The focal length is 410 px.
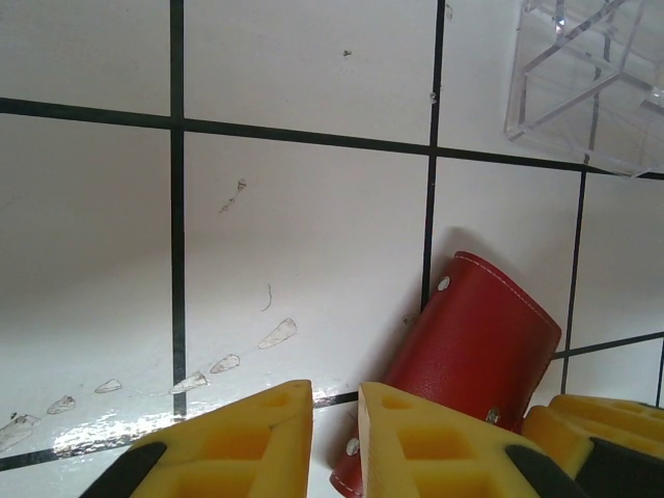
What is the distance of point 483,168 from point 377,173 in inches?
2.20

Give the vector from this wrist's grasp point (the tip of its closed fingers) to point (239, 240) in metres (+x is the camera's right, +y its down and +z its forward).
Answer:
(-0.032, -0.038, 0.045)

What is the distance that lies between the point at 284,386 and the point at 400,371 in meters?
0.084

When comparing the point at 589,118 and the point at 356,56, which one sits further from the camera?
the point at 589,118

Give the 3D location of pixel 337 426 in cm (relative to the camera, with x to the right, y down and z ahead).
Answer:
(0.3, 7.0, 16.4)

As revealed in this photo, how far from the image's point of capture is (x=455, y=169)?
0.176 m

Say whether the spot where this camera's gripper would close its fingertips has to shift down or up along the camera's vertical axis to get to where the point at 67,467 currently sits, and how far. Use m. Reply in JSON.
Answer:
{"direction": "down", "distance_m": 0.032}

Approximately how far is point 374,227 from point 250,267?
0.051m

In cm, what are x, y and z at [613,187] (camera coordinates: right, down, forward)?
(15.7, -3.6, 22.5)

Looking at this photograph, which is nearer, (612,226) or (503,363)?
(503,363)

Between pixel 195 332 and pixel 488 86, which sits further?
pixel 488 86

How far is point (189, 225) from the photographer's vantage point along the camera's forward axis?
5.18 inches

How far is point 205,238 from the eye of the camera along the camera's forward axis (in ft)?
0.440

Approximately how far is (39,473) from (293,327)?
0.088 metres

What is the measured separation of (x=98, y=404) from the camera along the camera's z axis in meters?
0.126

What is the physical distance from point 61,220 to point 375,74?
11.6 centimetres

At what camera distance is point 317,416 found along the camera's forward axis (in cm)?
16.0

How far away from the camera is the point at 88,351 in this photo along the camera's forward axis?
12.3 cm

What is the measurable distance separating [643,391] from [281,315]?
25.6 centimetres

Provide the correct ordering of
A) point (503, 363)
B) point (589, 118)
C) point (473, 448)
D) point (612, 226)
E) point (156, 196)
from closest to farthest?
point (473, 448) < point (156, 196) < point (503, 363) < point (589, 118) < point (612, 226)

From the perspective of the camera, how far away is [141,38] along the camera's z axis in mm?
120

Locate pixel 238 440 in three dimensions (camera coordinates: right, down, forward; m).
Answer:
(-0.016, 0.033, 0.070)

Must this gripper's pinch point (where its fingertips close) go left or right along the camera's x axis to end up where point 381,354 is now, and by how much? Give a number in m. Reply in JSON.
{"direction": "right", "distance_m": 0.020}

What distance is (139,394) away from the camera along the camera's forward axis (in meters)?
0.131

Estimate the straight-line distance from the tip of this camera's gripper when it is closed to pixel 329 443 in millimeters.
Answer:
82

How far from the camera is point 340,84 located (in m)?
0.148

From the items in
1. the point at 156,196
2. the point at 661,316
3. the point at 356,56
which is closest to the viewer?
the point at 156,196
